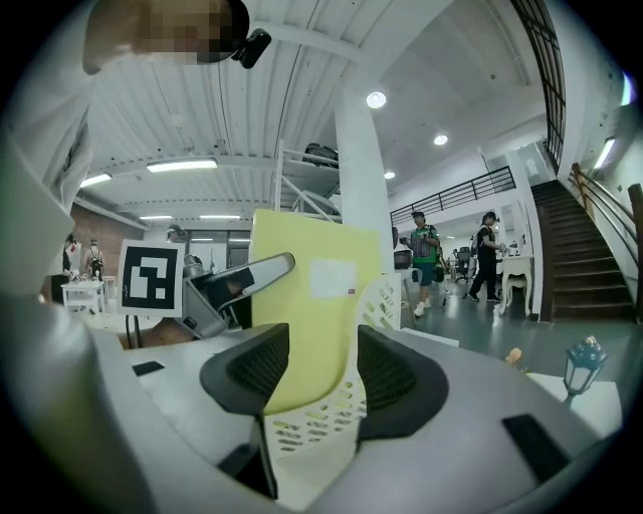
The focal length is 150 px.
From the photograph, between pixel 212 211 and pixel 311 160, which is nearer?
pixel 311 160

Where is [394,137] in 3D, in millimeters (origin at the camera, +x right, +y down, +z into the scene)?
(2621, -4246, 4618)

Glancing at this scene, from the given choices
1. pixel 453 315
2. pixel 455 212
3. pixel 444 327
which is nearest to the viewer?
pixel 444 327

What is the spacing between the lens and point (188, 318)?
0.331 ft

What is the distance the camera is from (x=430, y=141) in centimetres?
443.1

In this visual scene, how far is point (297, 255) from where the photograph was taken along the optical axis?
0.20m

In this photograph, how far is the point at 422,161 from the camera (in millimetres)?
5504

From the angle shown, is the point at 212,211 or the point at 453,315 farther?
the point at 212,211

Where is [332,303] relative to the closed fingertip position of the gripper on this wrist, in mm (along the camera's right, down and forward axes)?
(18, 26, 110)

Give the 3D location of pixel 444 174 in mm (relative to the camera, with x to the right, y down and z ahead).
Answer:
(4998, -3167, 4949)

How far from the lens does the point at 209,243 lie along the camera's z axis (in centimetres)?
441.5

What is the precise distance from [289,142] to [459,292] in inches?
184.18

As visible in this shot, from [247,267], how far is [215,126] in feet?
8.14

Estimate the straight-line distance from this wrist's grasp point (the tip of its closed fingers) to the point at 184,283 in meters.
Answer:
0.12

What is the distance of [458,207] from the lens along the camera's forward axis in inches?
178.17

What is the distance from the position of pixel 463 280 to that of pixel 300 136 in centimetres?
610.8

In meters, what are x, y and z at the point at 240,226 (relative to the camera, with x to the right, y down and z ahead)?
(-2.824, -0.806, 4.723)

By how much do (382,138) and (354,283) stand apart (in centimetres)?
657.2

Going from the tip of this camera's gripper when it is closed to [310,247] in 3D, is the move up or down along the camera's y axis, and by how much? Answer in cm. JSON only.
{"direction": "up", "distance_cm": 5.7}

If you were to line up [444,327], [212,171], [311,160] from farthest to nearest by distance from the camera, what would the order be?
[212,171]
[444,327]
[311,160]

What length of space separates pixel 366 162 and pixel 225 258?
17.066 ft

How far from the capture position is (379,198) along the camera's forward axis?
0.92 metres

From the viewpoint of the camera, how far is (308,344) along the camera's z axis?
0.623 feet

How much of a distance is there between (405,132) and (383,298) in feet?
21.61

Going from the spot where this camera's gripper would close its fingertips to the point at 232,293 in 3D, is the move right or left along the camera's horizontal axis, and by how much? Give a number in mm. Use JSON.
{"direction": "left", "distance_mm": 84}

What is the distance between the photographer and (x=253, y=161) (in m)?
2.19

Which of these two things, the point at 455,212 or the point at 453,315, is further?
the point at 455,212
